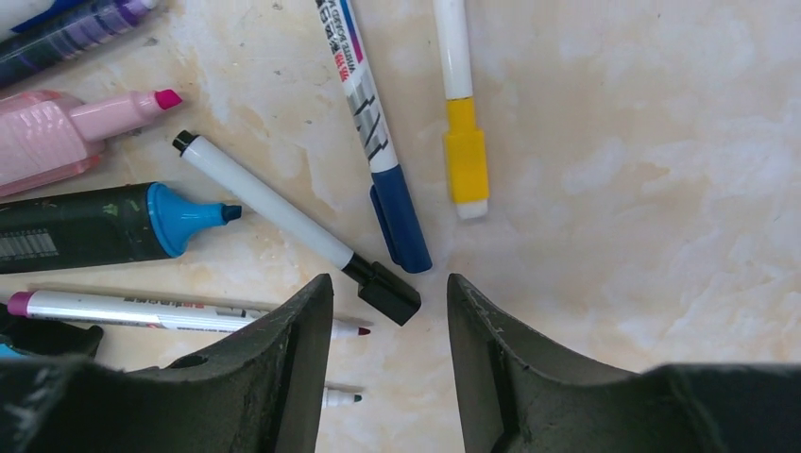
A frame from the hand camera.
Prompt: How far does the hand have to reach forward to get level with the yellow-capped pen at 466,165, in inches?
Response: I'd say 1.0 in.

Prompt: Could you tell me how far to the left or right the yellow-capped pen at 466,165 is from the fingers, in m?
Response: About 0.026 m right.

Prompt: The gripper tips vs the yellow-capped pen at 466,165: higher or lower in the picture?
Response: In the picture, the gripper tips appear lower than the yellow-capped pen at 466,165.

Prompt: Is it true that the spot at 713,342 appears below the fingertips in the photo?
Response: Yes.

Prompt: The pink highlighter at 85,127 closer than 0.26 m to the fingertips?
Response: yes

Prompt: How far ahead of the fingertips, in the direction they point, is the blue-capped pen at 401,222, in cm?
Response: Approximately 1.6 cm.

